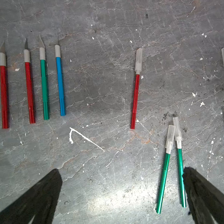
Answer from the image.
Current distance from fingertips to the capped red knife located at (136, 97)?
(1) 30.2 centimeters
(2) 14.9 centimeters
(2) 14.9 centimeters

